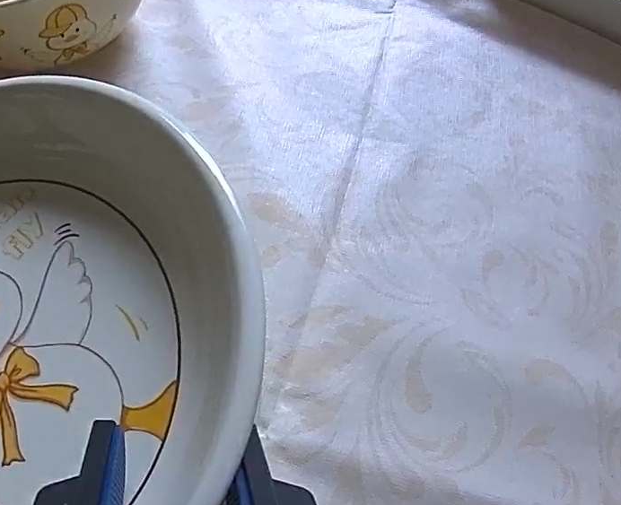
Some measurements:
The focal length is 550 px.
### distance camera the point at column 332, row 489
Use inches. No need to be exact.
6 inches

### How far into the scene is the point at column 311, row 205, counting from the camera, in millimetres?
203 millimetres

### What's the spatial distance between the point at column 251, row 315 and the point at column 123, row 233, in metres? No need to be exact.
0.06 metres

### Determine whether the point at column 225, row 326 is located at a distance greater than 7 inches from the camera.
no

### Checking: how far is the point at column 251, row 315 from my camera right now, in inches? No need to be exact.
4 inches

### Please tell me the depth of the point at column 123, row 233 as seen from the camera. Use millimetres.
144 millimetres

